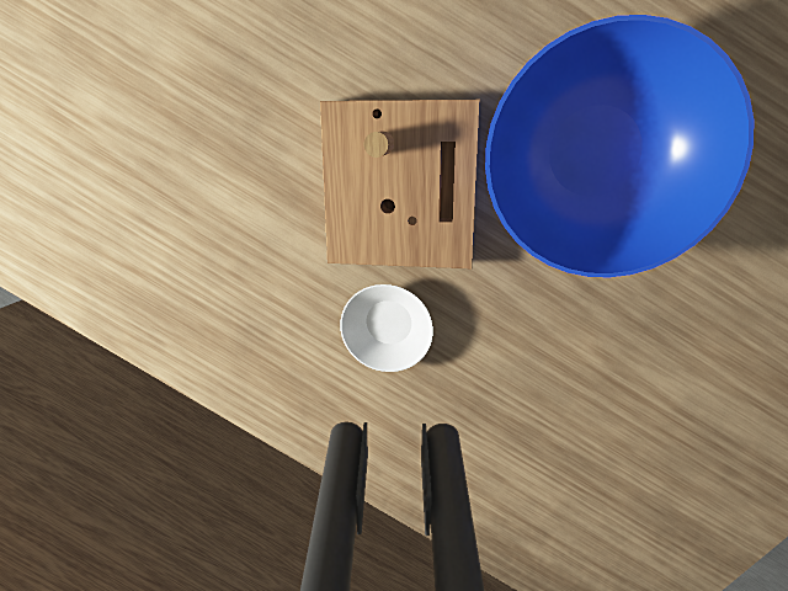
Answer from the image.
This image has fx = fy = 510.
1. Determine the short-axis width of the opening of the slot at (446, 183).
0.01 meters
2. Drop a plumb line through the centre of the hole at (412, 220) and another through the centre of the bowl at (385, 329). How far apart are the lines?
0.10 meters
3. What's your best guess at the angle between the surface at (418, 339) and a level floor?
40°
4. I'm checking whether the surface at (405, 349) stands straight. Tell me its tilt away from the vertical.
50°
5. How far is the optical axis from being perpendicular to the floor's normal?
69°
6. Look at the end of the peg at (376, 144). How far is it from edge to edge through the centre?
0.02 meters
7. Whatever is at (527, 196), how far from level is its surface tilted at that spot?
47°
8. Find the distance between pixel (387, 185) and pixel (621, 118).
0.18 meters
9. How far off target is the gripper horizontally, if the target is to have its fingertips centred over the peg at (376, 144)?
0.08 meters
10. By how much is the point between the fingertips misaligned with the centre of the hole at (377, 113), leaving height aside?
0.10 meters
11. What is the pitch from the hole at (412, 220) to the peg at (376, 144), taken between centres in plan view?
0.06 meters
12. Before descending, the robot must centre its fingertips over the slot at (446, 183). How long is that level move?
0.03 meters
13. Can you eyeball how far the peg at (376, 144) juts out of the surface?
0.03 meters
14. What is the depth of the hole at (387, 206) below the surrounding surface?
0.02 meters
